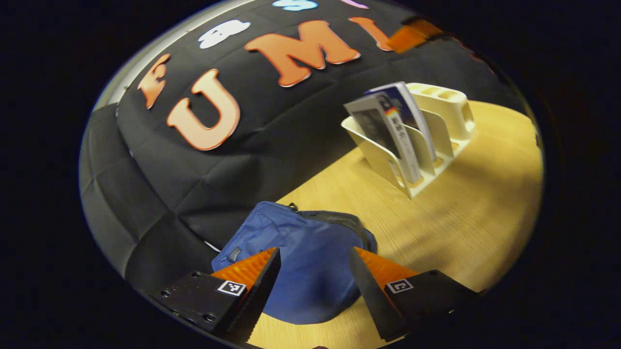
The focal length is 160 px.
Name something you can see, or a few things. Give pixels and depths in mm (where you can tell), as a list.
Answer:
- blue schoolbag (303, 261)
- table (475, 218)
- cream bookshelf (423, 147): 267 mm

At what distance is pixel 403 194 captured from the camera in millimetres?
338

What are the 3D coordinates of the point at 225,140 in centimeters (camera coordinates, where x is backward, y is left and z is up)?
(-51.2, 32.5, 17.0)

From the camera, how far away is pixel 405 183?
299mm

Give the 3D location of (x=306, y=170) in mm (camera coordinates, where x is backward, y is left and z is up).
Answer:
(-685, 18, 48)

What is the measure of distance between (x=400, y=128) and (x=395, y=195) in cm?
19.1

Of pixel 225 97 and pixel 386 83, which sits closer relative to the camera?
pixel 225 97

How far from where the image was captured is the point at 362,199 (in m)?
0.421

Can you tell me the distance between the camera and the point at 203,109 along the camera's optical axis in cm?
41.1

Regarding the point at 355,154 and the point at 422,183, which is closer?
the point at 422,183

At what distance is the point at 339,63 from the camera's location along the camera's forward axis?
42.7cm

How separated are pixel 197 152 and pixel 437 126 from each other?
0.813 meters

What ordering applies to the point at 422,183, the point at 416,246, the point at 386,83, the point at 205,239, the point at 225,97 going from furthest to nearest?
1. the point at 205,239
2. the point at 386,83
3. the point at 225,97
4. the point at 422,183
5. the point at 416,246

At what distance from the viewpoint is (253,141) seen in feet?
1.802

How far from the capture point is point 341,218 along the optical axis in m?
0.324

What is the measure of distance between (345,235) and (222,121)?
21.98 inches

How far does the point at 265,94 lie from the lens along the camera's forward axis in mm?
451

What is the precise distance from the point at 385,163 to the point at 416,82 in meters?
0.566
